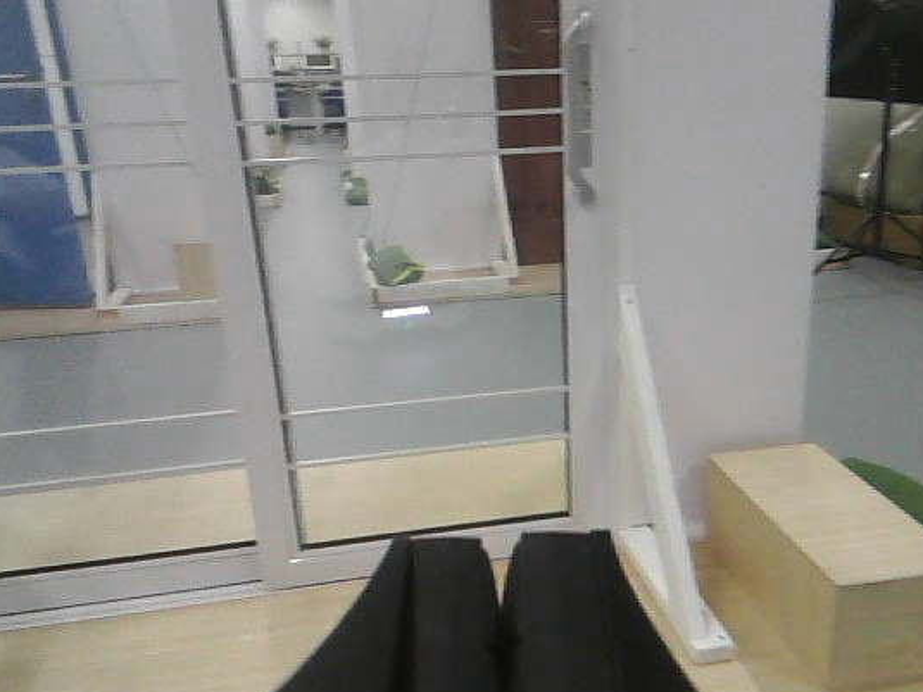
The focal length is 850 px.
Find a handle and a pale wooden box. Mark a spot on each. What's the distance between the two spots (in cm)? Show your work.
Handle: pixel (577, 38), depth ≈ 146.5 cm
Pale wooden box: pixel (865, 594), depth ≈ 136.4 cm
Offset across the image ≈ 102.1 cm
Depth offset = 146.5 − 136.4 = 10.1 cm
Distance = √(offset across the image² + depth offset²) = √(102.1² + 10.1²) = 102.6 cm
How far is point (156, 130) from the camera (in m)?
1.409
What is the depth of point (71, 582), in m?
1.633
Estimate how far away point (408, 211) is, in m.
1.499
